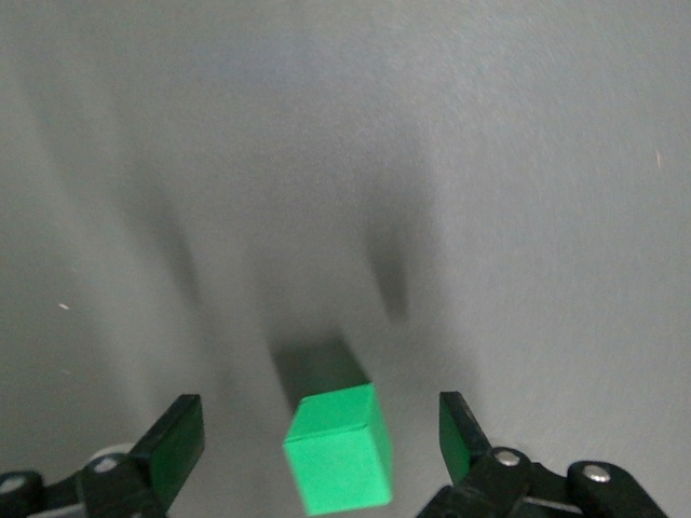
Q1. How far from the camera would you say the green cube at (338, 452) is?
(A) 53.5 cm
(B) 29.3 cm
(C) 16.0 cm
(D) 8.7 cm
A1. C

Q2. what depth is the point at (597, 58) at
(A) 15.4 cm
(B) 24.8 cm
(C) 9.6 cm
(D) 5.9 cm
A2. A

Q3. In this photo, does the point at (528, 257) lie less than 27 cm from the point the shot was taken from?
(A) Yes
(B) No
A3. A

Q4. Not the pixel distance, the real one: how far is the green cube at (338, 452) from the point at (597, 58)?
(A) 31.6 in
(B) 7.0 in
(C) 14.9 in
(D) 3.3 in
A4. B

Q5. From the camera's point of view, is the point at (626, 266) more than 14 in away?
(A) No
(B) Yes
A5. A

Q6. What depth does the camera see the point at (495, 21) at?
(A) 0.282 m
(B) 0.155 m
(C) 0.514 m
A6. B

